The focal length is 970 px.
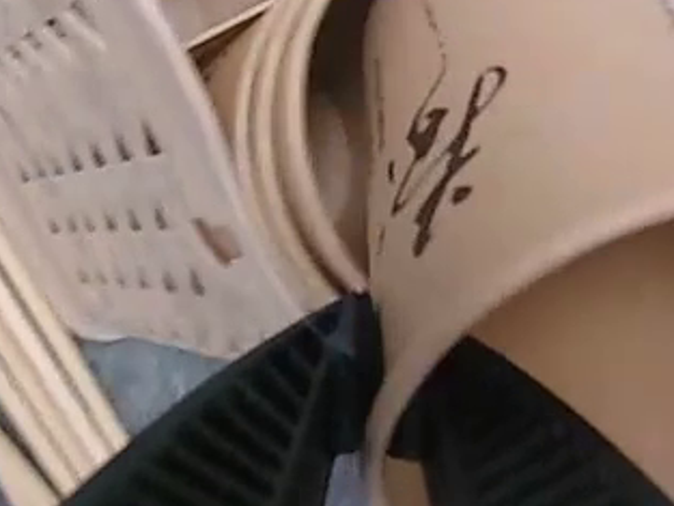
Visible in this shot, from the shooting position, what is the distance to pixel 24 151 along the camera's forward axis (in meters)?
0.250

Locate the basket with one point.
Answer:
(48, 22)

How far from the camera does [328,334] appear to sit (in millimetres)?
117

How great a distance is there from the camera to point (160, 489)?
96mm

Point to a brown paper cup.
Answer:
[608, 218]

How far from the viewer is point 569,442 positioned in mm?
100

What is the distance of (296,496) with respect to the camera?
0.326 feet

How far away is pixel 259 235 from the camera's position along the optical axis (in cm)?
16.6

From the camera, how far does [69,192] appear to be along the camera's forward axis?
0.239 meters

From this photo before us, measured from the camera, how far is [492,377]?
4.40 inches
